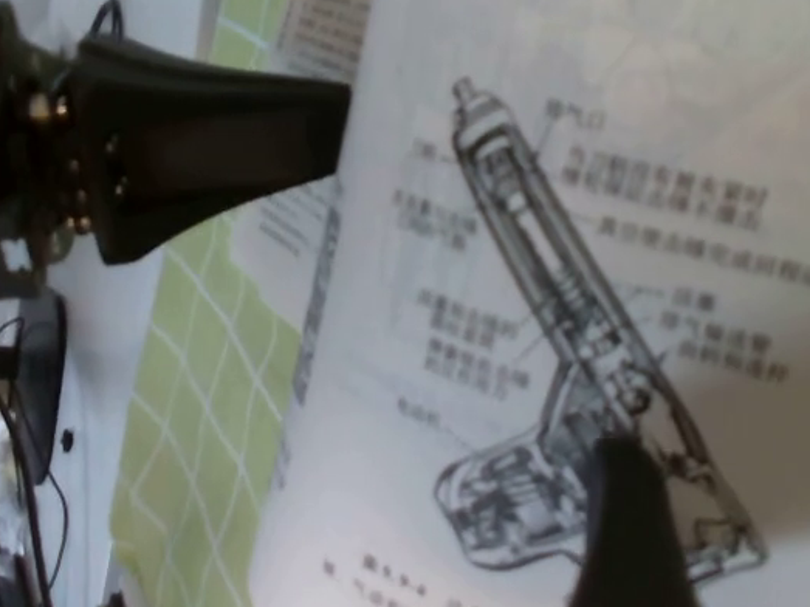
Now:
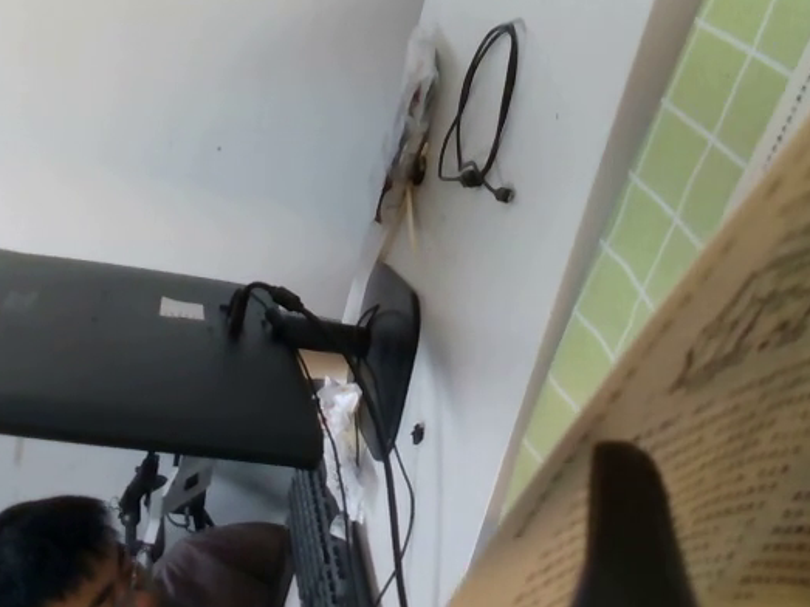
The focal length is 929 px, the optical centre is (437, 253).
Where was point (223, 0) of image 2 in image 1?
out of view
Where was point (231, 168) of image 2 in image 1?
out of view
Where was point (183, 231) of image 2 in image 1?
out of view
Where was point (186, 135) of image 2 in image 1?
out of view
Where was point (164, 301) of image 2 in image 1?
out of view
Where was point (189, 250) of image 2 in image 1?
out of view
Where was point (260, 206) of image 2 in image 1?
out of view
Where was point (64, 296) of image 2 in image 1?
out of view
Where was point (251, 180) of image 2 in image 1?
out of view
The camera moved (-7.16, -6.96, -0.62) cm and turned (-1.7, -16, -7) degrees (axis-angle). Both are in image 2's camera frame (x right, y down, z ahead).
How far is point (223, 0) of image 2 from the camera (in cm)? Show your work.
Same point in image 1: out of view, so can't triangulate
Estimated depth ≈ 93.0 cm
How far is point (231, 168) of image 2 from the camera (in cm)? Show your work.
Same point in image 1: out of view, so can't triangulate
Estimated depth ≈ 100.4 cm
